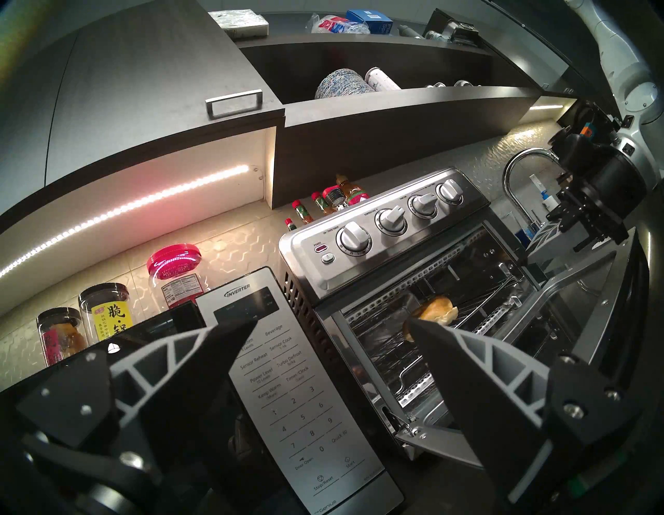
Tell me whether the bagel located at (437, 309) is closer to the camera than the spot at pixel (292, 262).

Nope.

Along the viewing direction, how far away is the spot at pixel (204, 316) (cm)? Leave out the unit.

24.8

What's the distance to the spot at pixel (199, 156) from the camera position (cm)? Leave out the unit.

49.1

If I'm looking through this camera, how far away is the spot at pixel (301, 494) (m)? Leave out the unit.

0.198

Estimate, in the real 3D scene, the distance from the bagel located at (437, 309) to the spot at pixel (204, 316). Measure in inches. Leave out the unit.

13.0

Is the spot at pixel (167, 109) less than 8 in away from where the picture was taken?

Nope.

